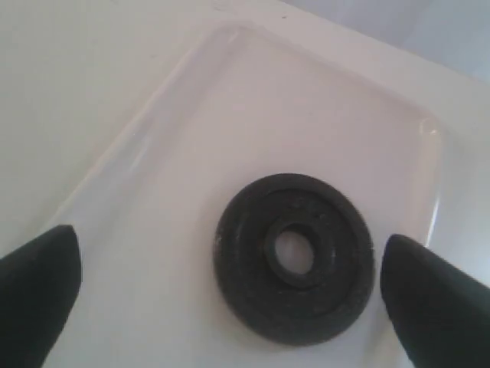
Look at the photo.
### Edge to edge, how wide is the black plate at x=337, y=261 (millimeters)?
Around 89mm across.

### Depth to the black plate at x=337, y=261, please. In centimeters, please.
I'd say 21.0cm.

